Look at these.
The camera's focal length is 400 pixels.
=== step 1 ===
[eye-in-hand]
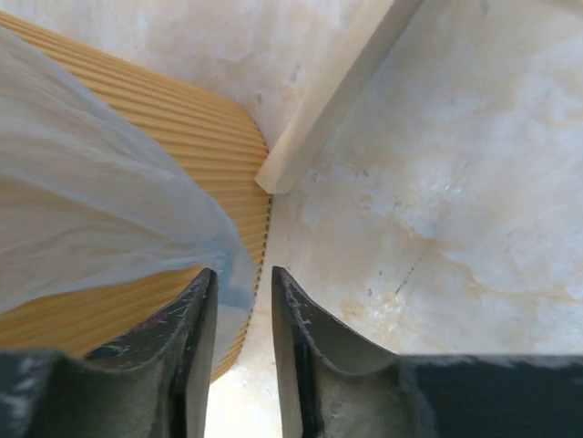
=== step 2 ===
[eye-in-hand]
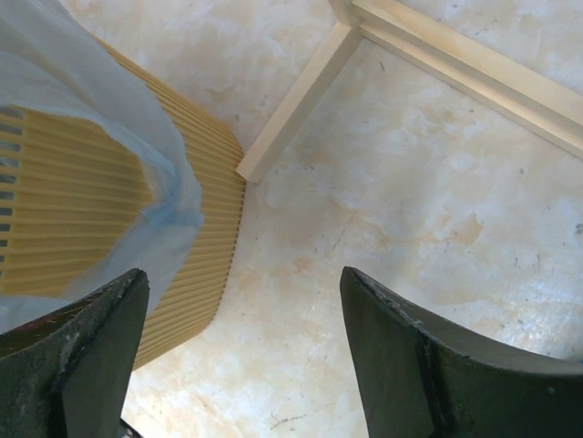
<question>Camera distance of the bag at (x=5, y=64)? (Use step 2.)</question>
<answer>115 millimeters</answer>
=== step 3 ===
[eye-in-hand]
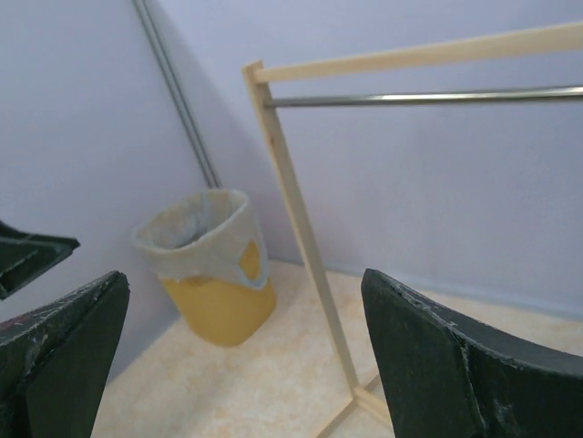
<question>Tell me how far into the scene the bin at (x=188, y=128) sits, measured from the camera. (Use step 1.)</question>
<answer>168 millimeters</answer>
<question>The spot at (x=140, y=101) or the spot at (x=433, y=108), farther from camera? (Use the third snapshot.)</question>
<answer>the spot at (x=140, y=101)</answer>
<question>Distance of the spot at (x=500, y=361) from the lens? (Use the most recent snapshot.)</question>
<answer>71 millimeters</answer>
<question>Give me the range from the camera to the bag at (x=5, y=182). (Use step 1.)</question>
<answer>99 millimeters</answer>
